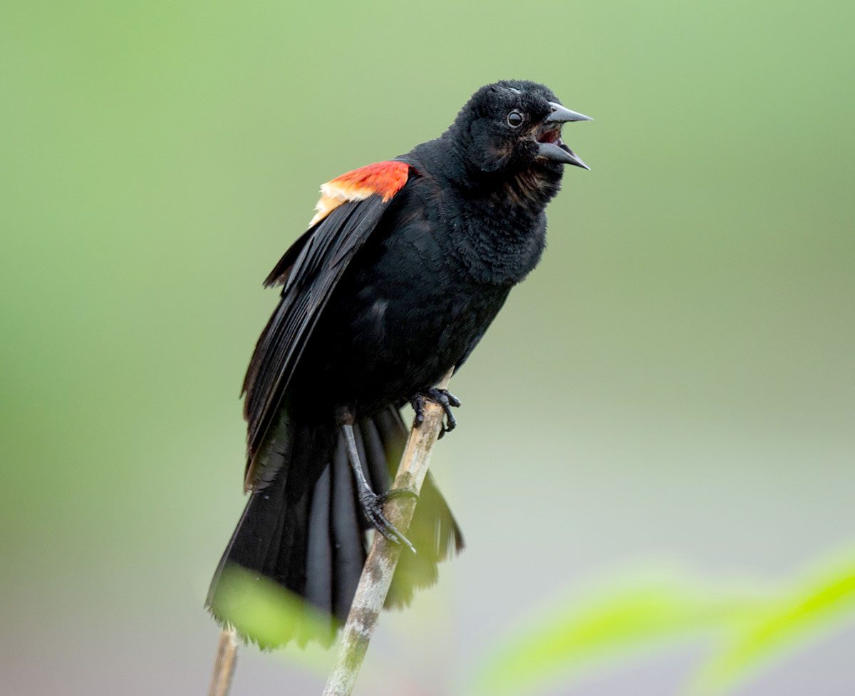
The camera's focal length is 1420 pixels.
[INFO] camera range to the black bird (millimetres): 449
